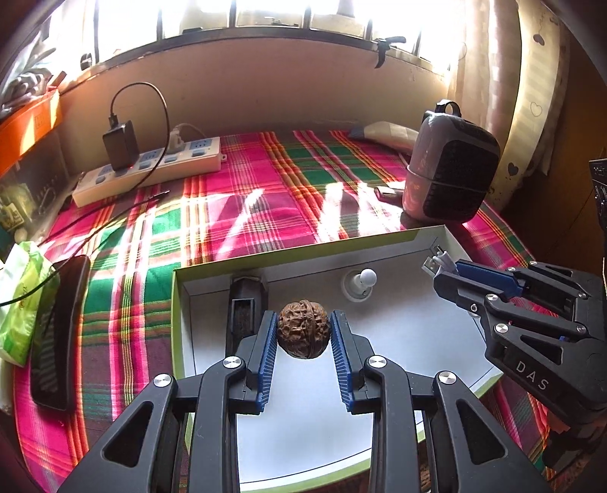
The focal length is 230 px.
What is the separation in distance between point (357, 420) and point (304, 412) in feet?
0.115

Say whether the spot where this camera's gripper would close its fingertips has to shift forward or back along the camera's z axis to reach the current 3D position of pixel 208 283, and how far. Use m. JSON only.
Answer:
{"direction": "forward", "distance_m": 0.030}

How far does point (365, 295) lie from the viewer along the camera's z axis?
17.0 centimetres

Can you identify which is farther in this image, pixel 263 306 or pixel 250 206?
pixel 250 206

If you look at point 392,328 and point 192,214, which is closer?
point 392,328

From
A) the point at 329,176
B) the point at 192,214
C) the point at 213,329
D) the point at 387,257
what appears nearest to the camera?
the point at 213,329

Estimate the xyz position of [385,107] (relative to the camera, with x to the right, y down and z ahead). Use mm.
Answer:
(191, -352, 440)

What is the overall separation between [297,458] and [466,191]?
0.962 ft

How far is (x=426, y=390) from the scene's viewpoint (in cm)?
6.3

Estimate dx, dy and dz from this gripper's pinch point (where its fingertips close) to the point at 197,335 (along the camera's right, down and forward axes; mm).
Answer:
(-75, 20, 17)

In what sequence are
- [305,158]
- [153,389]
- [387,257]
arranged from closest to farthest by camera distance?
[153,389] < [387,257] < [305,158]

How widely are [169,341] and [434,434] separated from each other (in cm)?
16.7

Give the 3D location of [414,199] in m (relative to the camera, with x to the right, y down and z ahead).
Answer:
(0.123, -0.065, 0.232)

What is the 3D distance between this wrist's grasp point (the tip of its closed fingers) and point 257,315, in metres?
0.031

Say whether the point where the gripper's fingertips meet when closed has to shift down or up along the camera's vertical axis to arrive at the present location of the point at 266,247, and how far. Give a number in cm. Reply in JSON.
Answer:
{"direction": "up", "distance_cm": 4.4}

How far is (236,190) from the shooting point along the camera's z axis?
0.863 ft

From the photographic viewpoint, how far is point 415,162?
211mm

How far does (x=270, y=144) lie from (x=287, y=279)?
0.275m

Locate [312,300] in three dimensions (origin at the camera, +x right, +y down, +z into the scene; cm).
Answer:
(0.7, 3.2, 17.5)

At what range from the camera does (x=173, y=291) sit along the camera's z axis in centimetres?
13.1

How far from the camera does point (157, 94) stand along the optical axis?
0.948 feet

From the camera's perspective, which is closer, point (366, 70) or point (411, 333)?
point (411, 333)

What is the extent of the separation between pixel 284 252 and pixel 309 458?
0.140m

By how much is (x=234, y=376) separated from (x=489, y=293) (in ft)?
0.449

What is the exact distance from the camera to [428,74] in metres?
0.386

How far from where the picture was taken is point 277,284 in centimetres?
18.2

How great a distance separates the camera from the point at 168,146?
0.268m
